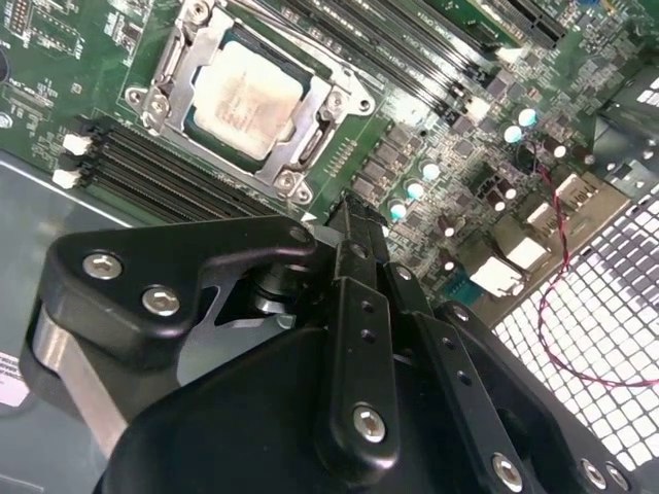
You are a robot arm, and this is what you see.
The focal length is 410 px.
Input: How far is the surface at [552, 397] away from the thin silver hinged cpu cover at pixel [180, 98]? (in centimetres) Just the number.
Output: 18.3
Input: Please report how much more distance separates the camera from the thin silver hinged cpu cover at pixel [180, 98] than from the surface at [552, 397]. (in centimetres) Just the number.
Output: 9.2
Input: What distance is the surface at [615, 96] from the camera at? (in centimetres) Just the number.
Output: 18.8
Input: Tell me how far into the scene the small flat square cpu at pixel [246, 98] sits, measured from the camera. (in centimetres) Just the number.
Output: 18.5
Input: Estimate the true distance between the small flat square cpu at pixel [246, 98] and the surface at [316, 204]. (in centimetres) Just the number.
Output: 6.5
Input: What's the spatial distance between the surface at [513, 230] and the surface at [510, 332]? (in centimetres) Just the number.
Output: 5.2
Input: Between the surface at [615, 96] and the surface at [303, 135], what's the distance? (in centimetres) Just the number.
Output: 14.7
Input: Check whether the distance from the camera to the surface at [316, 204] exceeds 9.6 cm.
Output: yes
